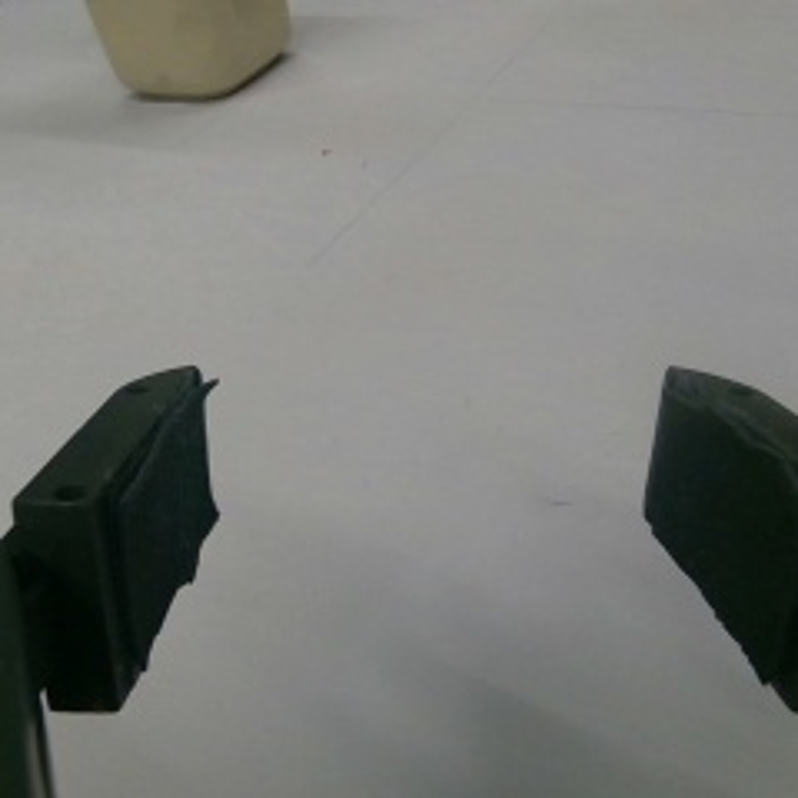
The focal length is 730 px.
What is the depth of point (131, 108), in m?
0.377
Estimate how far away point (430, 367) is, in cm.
19.5
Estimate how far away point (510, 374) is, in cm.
18.8
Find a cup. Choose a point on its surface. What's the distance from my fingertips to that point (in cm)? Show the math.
Where the fingertips would meet: at (428, 440), depth ≈ 11.2 cm
Cup: at (184, 41), depth ≈ 34.1 cm
Forward = object depth − fingertip depth = 34.1 − 11.2 = 22.9 cm
Right of the fingertips ≈ -9.7 cm
Down from the fingertips ≈ -17.5 cm
Straight-line distance = √(forward² + right² + down²) = √(22.9² + (-9.7)² + (-17.5)²) = 30.4 cm
